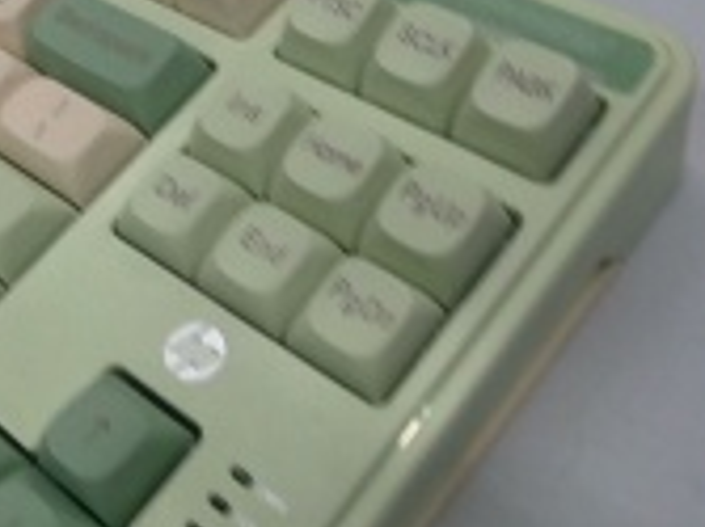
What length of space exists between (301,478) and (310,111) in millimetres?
63

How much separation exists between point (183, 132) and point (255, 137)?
18 mm

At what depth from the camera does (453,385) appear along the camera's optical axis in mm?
137

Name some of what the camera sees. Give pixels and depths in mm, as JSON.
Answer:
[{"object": "keyboard", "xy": [48, 179], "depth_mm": 159}]

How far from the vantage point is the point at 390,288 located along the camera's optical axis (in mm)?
137

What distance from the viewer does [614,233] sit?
163mm

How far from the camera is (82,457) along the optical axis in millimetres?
128

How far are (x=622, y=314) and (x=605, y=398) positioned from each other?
0.017m

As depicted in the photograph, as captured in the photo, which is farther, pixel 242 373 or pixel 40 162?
pixel 40 162

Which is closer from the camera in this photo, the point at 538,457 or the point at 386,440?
the point at 386,440

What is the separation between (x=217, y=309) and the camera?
0.145 meters

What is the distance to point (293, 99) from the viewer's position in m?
0.157

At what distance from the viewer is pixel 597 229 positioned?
15.2 centimetres

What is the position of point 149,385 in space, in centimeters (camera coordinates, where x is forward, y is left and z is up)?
(14.0, 3.2, -1.9)

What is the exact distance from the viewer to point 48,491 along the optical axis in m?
0.128

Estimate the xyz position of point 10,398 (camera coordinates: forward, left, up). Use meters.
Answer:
(0.140, 0.054, -0.021)

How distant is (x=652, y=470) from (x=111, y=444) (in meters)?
0.086
